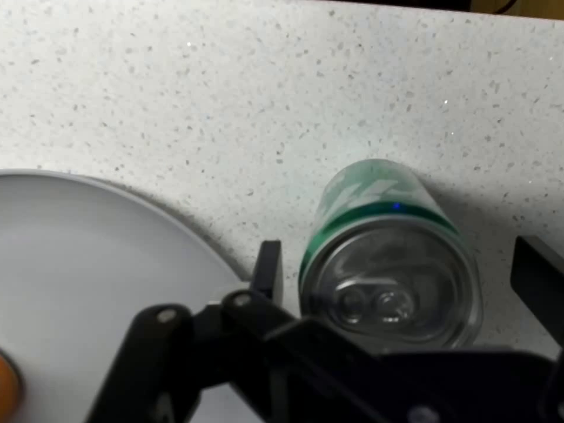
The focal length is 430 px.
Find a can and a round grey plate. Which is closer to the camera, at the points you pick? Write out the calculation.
Can: pixel (390, 279), depth ≈ 12.5 cm
Round grey plate: pixel (63, 254), depth ≈ 23.8 cm
Depths: 12.5 < 23.8
Answer: can
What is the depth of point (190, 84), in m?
0.217
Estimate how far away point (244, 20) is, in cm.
20.8
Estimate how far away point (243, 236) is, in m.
0.234
